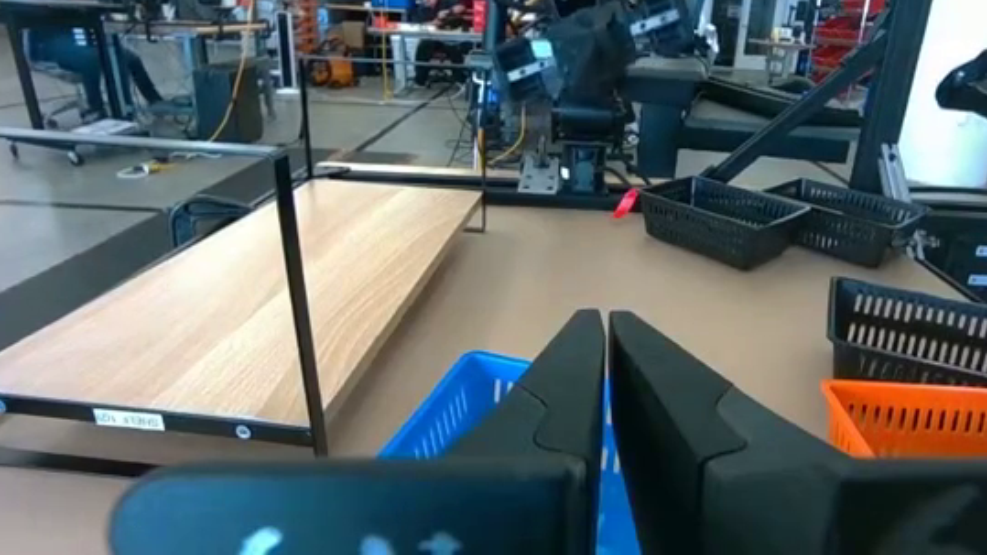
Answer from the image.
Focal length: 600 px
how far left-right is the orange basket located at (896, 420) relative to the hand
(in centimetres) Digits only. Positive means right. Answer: +19.5
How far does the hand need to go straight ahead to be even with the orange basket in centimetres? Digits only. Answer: 19.7
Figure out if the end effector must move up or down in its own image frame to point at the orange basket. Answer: down
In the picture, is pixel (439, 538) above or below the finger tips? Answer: below
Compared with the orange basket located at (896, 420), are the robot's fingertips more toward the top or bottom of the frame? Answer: top
